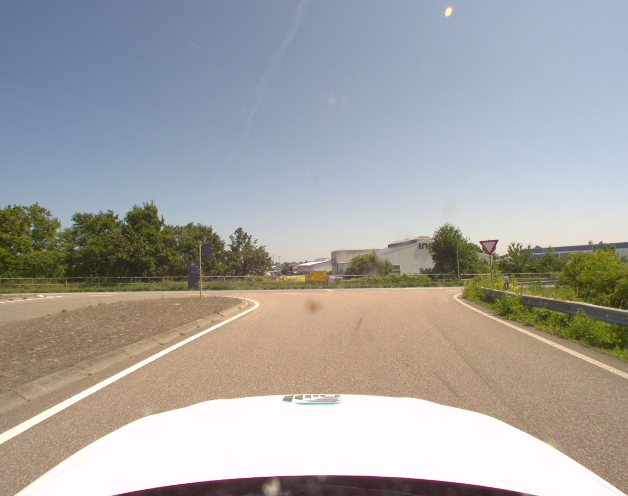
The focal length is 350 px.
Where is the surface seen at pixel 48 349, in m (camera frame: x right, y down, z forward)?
(-4.59, 1.72, 5.96)

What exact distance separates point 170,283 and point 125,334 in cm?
2958

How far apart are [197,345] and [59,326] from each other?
3993mm

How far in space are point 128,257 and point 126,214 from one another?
5908 millimetres

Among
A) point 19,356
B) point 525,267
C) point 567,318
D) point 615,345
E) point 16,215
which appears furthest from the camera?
point 525,267

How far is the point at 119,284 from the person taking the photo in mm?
34181

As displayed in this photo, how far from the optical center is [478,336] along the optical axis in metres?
7.39

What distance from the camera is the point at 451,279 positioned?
4017 cm

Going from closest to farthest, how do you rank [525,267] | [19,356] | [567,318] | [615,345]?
[19,356] < [615,345] < [567,318] < [525,267]

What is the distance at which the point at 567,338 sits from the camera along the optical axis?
7.16m

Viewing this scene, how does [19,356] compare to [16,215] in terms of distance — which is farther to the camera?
[16,215]

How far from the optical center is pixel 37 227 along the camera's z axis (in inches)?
1471

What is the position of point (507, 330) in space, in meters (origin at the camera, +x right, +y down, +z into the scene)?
(4.34, 1.85, 7.99)

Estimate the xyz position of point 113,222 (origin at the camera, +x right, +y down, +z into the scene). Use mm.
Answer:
(-22335, -2716, 38962)

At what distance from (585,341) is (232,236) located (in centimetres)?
3648

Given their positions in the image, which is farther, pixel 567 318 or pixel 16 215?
pixel 16 215

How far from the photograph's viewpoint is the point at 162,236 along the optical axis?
3834cm

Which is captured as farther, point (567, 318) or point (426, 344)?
point (567, 318)

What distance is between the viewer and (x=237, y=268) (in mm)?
38126

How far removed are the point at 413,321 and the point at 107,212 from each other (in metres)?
40.8

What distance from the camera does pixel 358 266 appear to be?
5185 cm

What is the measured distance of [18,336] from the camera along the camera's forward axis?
22.3ft

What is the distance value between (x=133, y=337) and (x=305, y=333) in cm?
355
